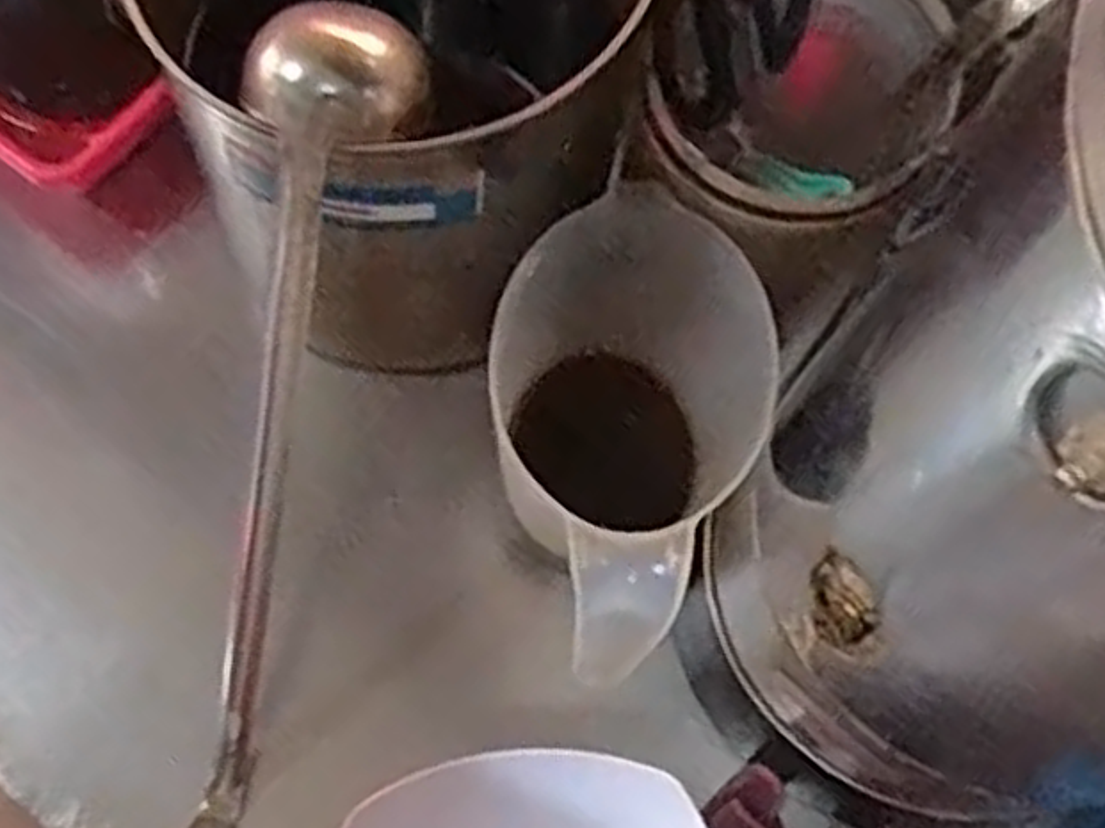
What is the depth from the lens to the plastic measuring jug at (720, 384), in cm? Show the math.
Opposite edges: (765, 291), (572, 669)
Actual span across the line of sight: about 18.6 cm
Span in pixels = sqrt((765 - 572)^2 + (669 - 291)^2) = 424 px
Focal length: about 1210 px
Depth = focal length * actual span / span in pixels = 1210 * 18.6 / 424 = 53.1 cm
